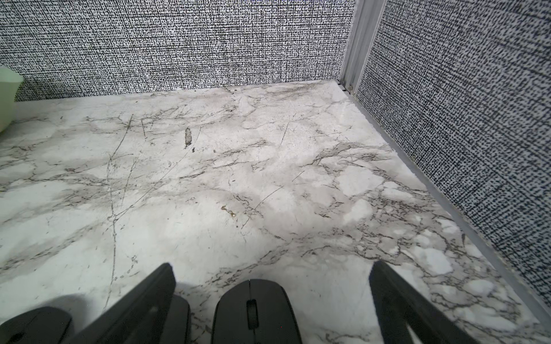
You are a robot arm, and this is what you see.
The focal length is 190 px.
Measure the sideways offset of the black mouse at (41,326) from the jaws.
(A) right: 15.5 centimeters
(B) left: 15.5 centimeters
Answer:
B
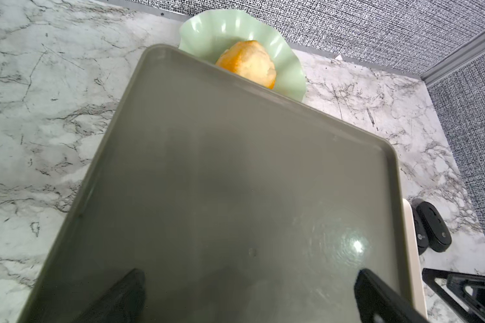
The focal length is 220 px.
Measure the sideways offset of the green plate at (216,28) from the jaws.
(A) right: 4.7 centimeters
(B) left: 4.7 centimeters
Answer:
B
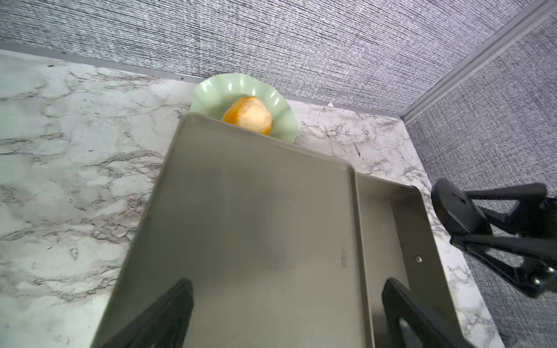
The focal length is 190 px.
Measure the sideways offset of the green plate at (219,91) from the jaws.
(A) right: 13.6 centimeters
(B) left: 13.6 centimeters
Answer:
B
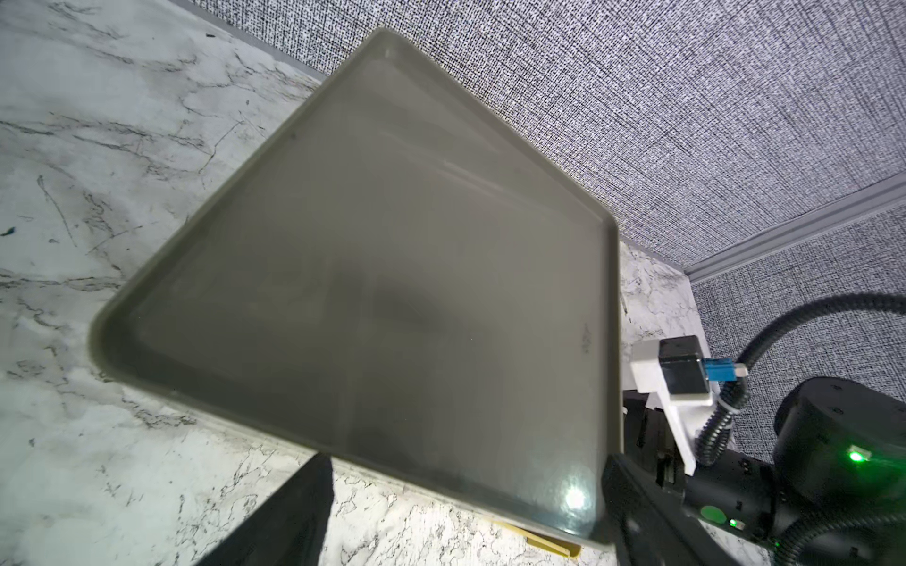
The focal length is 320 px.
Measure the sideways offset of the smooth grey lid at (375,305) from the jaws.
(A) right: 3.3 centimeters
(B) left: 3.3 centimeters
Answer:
B
